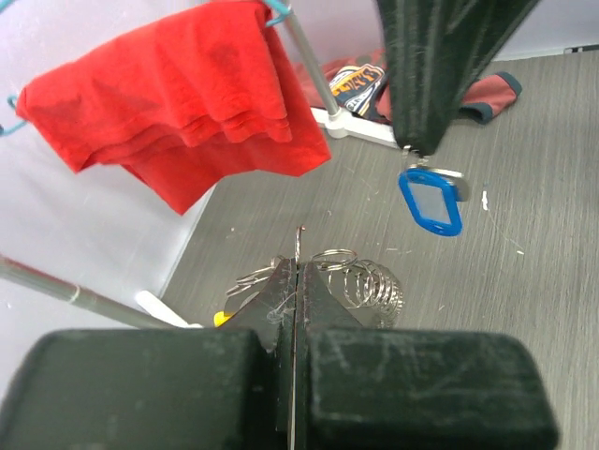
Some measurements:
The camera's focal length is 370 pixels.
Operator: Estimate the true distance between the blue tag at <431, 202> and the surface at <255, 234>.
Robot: 0.580 m.
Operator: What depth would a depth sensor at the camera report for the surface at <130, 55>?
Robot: 0.377 m.
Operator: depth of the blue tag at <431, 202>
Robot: 0.141 m.
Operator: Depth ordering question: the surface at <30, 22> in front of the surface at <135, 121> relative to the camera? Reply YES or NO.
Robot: NO.
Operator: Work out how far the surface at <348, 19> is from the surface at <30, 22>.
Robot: 0.550 m.
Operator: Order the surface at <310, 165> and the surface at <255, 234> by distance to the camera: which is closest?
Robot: The surface at <310, 165>.
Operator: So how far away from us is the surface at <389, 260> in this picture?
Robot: 0.555 m.
